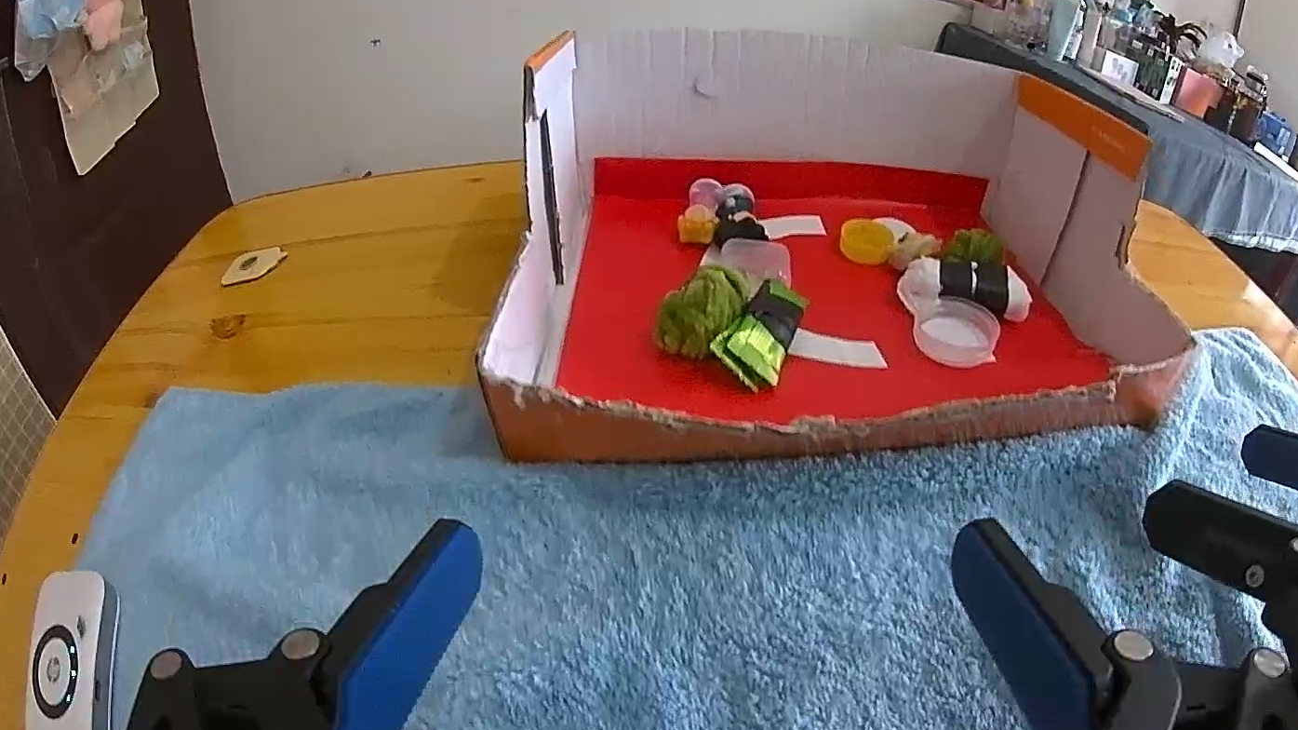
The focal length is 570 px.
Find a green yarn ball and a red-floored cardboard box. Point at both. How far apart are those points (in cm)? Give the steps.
Green yarn ball: at (706, 304), depth ≈ 21.7 cm
Red-floored cardboard box: at (670, 94), depth ≈ 29.8 cm
Difference across the image ≈ 13.1 cm
Depth difference = 29.8 - 21.7 = 8.1 cm
Straight-line distance = sqrt(difference across the image^2 + depth difference^2) = sqrt(13.1^2 + 8.1^2) = 15.4 cm
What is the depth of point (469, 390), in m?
0.215
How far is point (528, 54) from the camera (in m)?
1.055
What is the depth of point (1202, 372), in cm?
22.9
